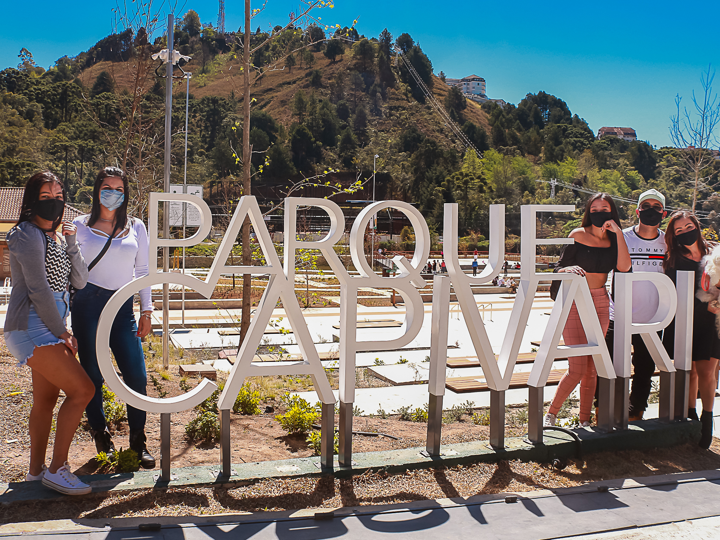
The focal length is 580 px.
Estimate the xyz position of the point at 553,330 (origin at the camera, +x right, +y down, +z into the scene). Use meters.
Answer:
(1.37, 0.43, 4.05)

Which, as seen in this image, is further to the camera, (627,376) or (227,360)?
(227,360)

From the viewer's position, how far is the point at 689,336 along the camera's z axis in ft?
14.7

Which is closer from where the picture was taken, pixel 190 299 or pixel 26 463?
pixel 26 463

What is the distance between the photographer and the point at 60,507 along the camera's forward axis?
3.03m

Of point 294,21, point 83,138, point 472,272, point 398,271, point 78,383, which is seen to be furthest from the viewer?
point 83,138

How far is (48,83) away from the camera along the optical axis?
3143 inches

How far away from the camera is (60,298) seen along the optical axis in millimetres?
3191

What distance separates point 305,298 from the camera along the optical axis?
16018 millimetres

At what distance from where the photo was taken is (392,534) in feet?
9.71

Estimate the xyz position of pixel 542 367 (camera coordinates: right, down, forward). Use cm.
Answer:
(129, 69, 403)

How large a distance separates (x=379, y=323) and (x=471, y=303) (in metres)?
9.52

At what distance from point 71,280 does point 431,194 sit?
70.2 metres

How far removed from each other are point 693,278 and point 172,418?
4329 mm

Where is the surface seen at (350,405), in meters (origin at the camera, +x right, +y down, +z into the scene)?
(-0.06, 0.87, 3.70)

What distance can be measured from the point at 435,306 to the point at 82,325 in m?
2.19

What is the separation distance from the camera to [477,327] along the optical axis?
3.92 meters

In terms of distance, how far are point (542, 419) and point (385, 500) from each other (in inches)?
57.6

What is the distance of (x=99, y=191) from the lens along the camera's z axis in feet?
11.3

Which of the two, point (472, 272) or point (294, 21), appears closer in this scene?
point (294, 21)

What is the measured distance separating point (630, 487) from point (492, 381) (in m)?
1.08

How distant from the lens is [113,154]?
14762 mm

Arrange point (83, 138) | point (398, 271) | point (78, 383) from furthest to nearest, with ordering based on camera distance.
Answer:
1. point (83, 138)
2. point (398, 271)
3. point (78, 383)
